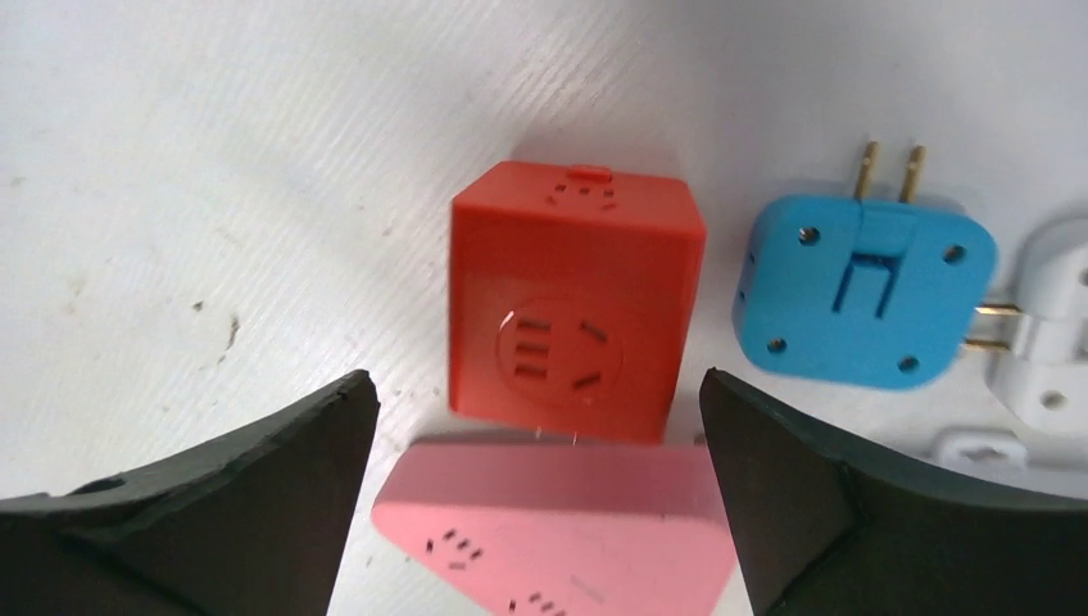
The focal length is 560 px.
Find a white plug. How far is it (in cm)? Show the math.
Position in the image: (1041, 372)
Edges: (1038, 235), (1038, 429)
Apparent span = 429 - 235 = 194 px
Real span ≈ 6.1 cm
Depth = focal length × real span / apparent span = 560 × 6.1 / 194 = 17.6 cm
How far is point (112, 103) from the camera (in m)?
0.188
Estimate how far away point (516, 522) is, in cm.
18.9
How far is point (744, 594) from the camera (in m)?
0.241
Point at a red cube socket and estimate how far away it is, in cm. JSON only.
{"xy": [579, 238], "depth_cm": 12.2}
